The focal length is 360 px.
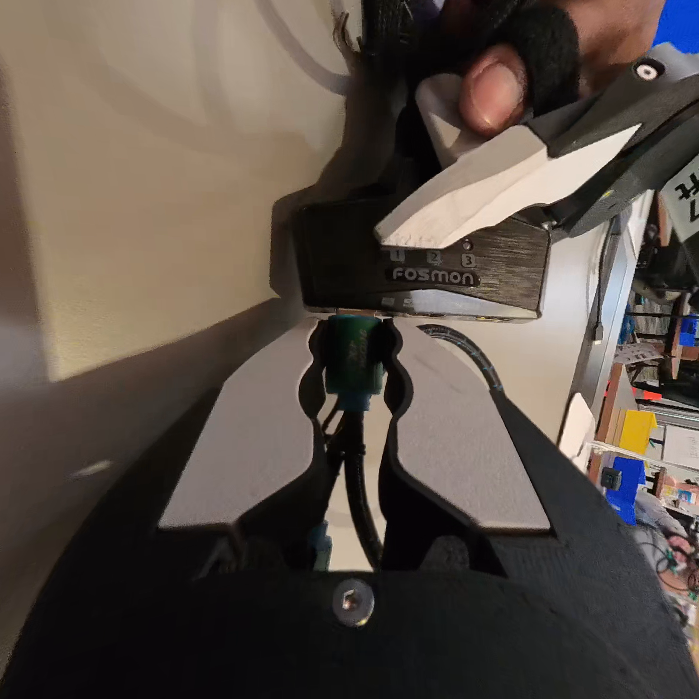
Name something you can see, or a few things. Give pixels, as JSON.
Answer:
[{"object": "green cable plug", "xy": [352, 352]}]

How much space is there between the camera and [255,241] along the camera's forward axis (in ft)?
0.44

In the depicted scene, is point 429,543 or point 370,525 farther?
point 370,525

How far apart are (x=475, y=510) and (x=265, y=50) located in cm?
15.6

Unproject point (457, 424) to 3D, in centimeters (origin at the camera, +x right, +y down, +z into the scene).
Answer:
(2.5, 1.8, 8.2)

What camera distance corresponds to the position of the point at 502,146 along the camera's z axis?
11.1 cm

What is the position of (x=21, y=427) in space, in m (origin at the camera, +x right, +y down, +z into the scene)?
(-0.084, 0.020, 0.097)

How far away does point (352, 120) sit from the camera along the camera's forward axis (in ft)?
0.52

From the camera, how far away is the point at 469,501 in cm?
6.6

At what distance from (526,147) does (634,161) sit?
0.06 m

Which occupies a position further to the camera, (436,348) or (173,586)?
(436,348)

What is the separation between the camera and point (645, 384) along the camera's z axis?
4.32 metres

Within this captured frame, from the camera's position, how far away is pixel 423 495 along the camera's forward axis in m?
0.07

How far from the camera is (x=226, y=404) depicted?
0.09 m

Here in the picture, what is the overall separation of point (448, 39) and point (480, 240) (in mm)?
86

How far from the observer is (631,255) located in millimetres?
586

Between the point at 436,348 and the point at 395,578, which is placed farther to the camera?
the point at 436,348

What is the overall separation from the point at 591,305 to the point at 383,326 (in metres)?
0.46
